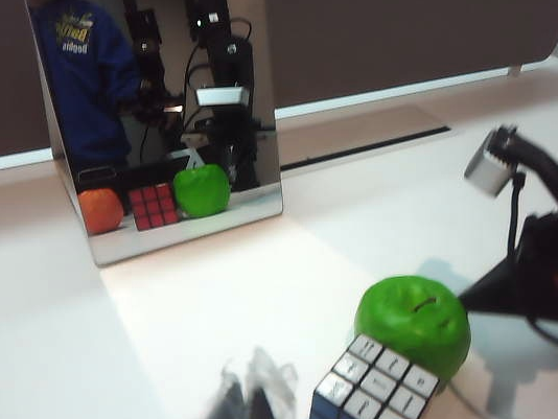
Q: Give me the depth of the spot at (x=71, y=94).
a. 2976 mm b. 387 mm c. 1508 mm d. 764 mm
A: b. 387 mm
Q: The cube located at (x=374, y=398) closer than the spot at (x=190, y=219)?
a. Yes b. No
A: a. Yes
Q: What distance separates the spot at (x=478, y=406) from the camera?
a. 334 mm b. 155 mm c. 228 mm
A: a. 334 mm
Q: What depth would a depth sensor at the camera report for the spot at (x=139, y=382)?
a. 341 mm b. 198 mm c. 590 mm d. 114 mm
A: a. 341 mm
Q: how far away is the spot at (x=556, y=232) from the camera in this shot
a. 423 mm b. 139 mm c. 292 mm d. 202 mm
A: c. 292 mm
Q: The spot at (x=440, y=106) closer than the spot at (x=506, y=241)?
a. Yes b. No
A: b. No
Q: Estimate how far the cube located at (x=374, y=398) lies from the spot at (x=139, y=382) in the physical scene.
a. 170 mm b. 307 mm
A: a. 170 mm
